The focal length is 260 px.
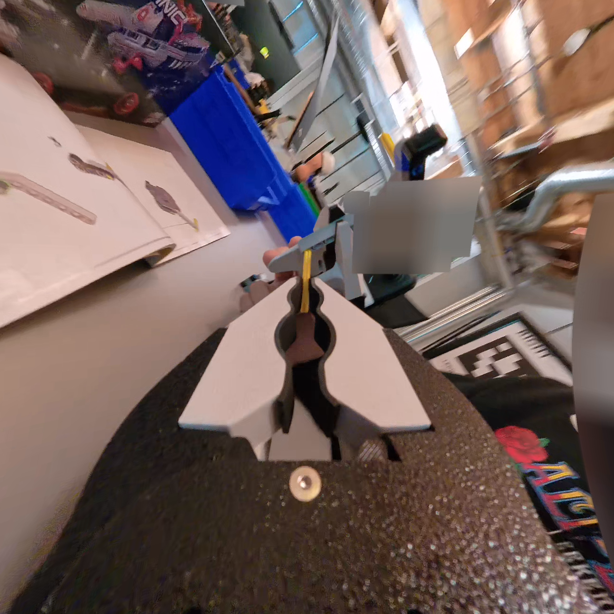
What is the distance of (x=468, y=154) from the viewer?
3.215 metres

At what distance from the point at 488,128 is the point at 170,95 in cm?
459.8

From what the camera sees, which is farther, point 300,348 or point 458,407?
point 300,348

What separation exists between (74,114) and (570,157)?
4.358 m

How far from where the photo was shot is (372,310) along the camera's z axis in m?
1.376

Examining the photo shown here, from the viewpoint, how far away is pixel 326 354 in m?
0.099

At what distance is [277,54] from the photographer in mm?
4762

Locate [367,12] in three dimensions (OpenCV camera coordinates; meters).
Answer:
(0.967, -4.728, 4.133)

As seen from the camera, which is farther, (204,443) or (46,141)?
(46,141)

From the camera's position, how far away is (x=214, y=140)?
417 millimetres

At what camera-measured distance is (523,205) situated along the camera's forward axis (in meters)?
3.315

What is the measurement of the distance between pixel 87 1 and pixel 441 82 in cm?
393.2

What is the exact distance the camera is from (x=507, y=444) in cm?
30.8

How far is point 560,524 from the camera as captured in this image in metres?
0.243

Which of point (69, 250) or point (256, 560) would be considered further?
point (69, 250)

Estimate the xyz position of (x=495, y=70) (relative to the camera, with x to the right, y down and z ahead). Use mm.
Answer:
(2308, -2894, 3148)
